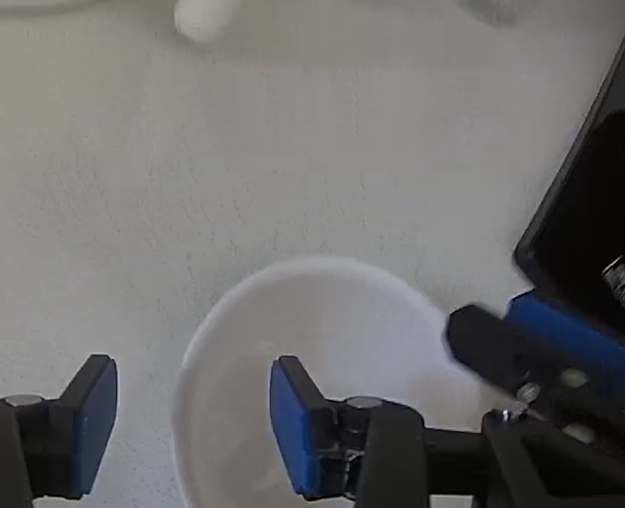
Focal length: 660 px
the surface at (382,331) depth: 235 millimetres
distance camera to the surface at (247,205): 274 millimetres
distance camera to the surface at (100,26): 271 millimetres
camera depth of the surface at (558,279): 333 millimetres
the surface at (16,501) depth from viewpoint: 69 millimetres
the surface at (100,26) → the surface at (558,279) length: 259 millimetres
